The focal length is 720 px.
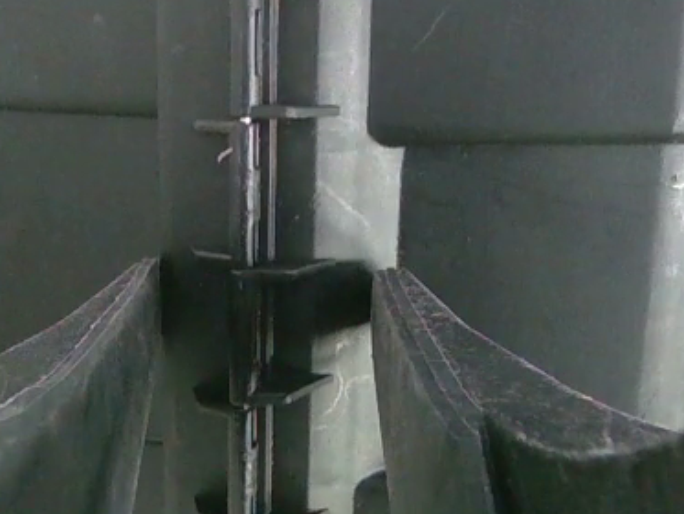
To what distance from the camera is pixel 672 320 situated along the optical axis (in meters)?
0.158

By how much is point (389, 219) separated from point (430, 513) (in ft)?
0.230

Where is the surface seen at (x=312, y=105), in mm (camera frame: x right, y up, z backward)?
(-6, 28, -131)

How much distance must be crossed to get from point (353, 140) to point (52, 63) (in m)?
0.072

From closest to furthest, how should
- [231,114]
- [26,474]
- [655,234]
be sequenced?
[26,474] < [231,114] < [655,234]

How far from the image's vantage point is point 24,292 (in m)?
0.176

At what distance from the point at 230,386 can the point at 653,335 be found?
3.54 inches

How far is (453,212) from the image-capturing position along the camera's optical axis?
0.487 feet

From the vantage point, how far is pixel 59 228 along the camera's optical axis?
0.167 m

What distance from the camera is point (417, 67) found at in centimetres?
13.8

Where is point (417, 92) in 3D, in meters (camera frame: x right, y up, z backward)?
(0.015, 0.032, -0.139)

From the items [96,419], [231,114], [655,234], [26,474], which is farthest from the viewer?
[655,234]

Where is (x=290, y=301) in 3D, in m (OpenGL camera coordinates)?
(-0.010, -0.008, -0.139)

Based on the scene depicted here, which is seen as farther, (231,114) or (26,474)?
(231,114)

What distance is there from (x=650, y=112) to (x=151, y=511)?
0.137 meters

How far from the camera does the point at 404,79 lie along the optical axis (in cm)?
13.9

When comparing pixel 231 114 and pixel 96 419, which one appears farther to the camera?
pixel 231 114

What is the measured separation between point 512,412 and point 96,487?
0.057 m

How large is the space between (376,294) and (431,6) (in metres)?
0.056

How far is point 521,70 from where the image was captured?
13.8 centimetres

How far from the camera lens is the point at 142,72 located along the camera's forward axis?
0.147 metres

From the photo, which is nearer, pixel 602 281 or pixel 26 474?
pixel 26 474

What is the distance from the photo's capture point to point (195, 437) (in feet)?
0.482
